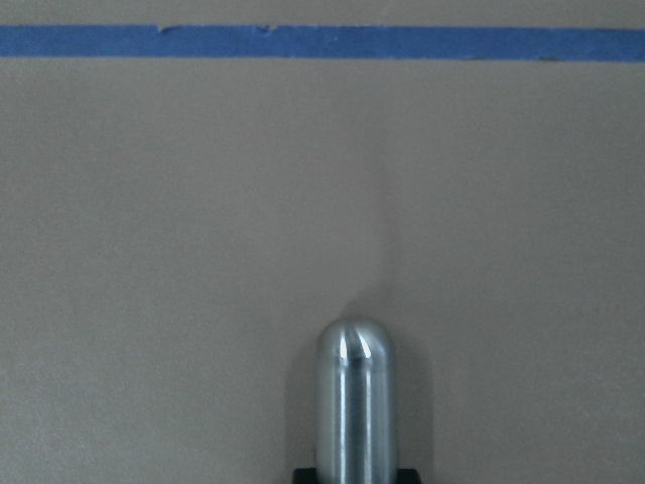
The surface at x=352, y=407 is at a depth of 14 centimeters.
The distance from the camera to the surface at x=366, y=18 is 14 centimeters.
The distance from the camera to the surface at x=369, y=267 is 15 centimeters.
